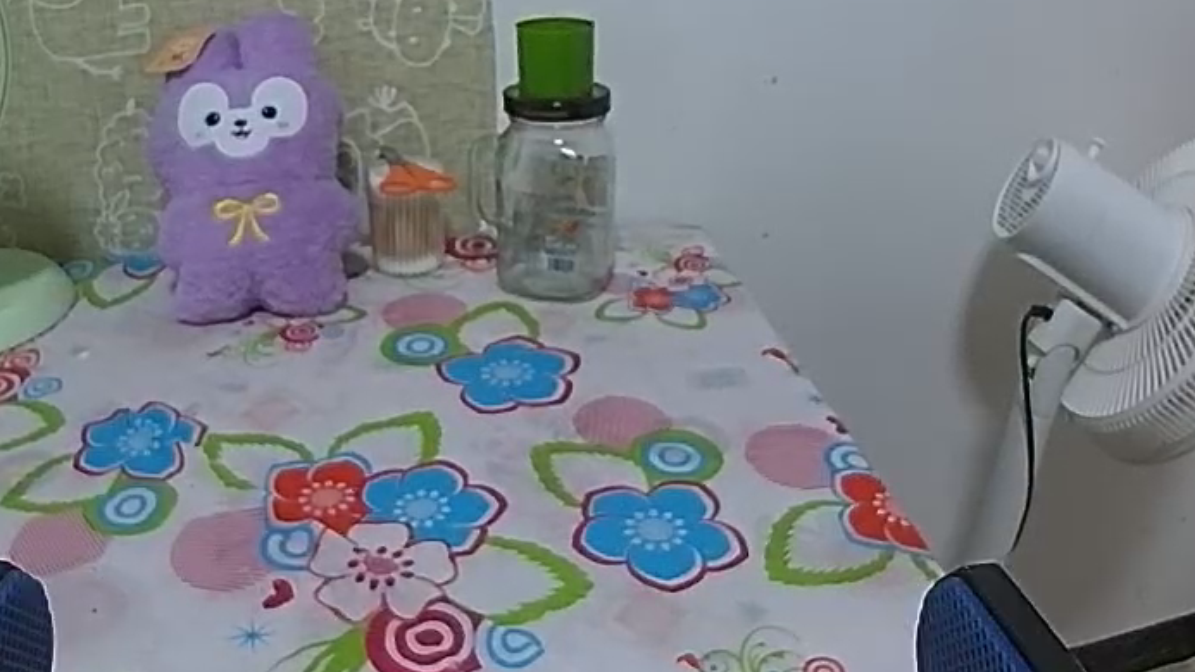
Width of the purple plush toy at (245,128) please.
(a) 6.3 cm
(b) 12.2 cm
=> (b) 12.2 cm
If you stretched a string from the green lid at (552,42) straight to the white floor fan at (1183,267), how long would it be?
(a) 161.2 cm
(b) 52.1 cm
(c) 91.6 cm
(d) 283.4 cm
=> (b) 52.1 cm
